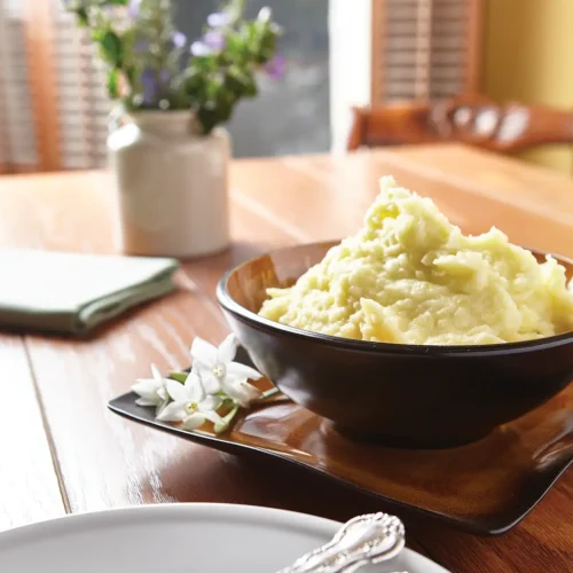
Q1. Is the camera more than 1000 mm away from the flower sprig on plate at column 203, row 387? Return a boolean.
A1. False

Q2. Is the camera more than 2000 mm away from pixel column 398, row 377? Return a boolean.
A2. False

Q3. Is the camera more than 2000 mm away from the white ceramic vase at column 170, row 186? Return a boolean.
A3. False

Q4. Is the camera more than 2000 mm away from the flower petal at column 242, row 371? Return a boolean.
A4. False

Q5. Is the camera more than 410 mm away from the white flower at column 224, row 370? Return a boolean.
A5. True

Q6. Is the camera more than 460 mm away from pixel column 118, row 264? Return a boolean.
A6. True

